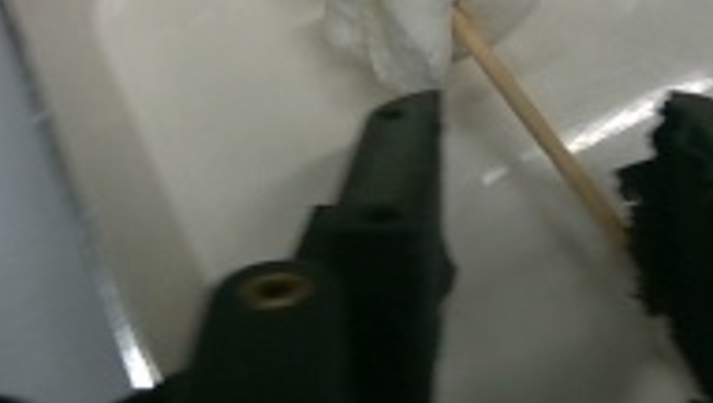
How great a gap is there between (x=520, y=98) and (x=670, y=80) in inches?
1.22

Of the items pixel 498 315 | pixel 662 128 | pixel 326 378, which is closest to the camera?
pixel 326 378

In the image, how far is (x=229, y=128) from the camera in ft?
0.41

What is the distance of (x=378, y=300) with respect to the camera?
0.224ft

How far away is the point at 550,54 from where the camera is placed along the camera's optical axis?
0.406 feet

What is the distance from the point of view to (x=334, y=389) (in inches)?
2.20

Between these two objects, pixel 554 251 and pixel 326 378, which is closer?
pixel 326 378

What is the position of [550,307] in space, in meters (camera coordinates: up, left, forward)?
(-0.014, -0.026, 0.108)

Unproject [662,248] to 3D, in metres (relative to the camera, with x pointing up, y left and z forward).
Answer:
(-0.005, -0.034, 0.088)

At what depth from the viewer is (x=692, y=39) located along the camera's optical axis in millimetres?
122

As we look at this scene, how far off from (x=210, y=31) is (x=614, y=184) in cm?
6.8

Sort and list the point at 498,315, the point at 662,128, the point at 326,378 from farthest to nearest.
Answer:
1. the point at 498,315
2. the point at 662,128
3. the point at 326,378

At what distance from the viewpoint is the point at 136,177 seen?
4.59 inches

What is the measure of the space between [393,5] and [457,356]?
4.7 centimetres

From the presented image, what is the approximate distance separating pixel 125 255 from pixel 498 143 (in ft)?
0.17

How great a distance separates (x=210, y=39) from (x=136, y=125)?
1.8 cm

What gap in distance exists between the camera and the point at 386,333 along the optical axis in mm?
69

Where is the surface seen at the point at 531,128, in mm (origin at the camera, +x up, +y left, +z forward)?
(10, -24, 108)

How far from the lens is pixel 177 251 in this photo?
0.11 meters

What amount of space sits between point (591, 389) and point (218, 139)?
0.06 meters

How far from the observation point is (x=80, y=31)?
0.423 ft

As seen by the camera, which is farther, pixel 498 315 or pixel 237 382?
pixel 498 315

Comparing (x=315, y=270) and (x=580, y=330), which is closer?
(x=315, y=270)
